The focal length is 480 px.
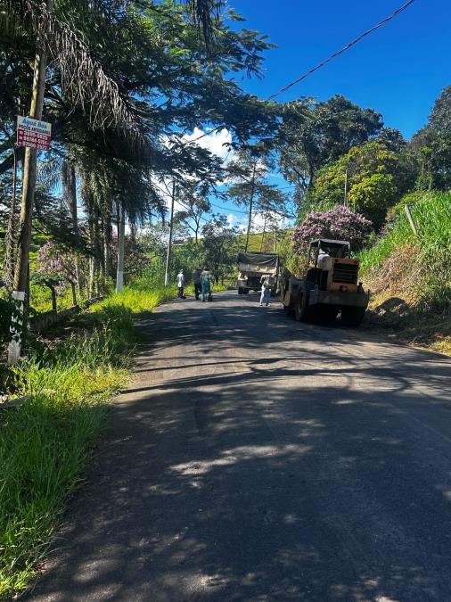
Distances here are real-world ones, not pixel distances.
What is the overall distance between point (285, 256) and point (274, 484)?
3419 cm

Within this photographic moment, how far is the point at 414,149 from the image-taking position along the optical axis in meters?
41.6

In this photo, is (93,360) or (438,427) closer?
(438,427)

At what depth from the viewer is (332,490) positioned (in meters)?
3.66

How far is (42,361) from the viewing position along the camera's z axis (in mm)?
6457

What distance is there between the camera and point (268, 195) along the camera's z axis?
45.5 meters

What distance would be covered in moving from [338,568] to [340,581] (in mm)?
103

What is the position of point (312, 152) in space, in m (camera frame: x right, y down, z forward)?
(7.74, -13.18, 43.06)

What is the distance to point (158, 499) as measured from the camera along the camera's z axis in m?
3.62

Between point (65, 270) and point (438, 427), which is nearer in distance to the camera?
point (438, 427)

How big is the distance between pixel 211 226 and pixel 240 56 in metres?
31.5

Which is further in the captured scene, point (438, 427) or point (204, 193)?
point (204, 193)

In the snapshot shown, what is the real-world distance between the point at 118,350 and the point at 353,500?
6848mm

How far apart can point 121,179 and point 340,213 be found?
17.0 meters

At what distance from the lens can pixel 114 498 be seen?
3.70m

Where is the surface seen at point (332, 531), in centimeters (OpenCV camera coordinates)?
(69, 149, 312)

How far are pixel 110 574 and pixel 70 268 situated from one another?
21.0 metres

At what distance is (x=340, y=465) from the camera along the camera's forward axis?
4.10 meters

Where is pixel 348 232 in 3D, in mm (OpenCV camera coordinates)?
(6599, -3695, 26031)

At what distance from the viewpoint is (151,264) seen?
37.1 meters

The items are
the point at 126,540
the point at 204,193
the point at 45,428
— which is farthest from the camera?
the point at 204,193

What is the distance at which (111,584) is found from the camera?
8.82ft

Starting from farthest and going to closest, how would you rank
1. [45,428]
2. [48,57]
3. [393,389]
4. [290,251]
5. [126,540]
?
[290,251], [48,57], [393,389], [45,428], [126,540]
